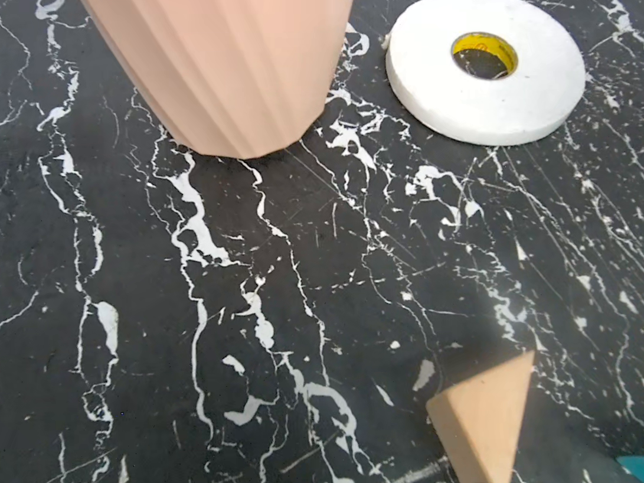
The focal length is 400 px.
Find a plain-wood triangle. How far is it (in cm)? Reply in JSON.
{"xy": [479, 409], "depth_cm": 14.4}
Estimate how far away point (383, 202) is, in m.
0.216
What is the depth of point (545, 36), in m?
0.252
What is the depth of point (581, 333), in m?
0.187
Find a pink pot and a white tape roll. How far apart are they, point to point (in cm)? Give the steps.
Pink pot: at (219, 16), depth ≈ 14.2 cm
White tape roll: at (510, 109), depth ≈ 22.9 cm
Offset in the image plane ≈ 14.8 cm
Depth offset = 22.9 − 14.2 = 8.7 cm
Total distance = √(offset in the image plane² + depth offset²) = √(14.8² + 8.7²) = 17.2 cm
